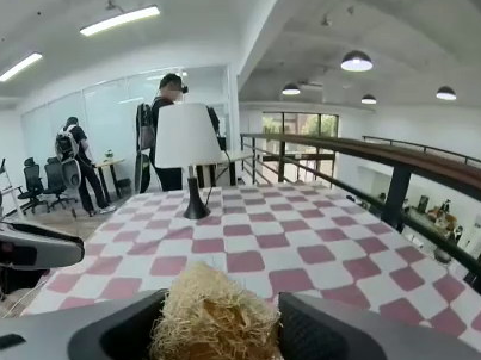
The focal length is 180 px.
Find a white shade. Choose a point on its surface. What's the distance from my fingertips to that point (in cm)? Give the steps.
Where the fingertips would meet: pixel (212, 293), depth ≈ 10.7 cm
White shade: pixel (186, 140), depth ≈ 46.7 cm
Ahead = object depth − fingertip depth = 46.7 − 10.7 = 36.0 cm
Right of the fingertips ≈ -9.3 cm
Down from the fingertips ≈ -23.7 cm
Total distance = √(ahead² + right² + down²) = √(36.0² + (-9.3)² + (-23.7)²) = 44.1 cm
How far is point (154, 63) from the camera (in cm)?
286.4
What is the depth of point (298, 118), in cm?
647.5
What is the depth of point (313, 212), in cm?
60.0
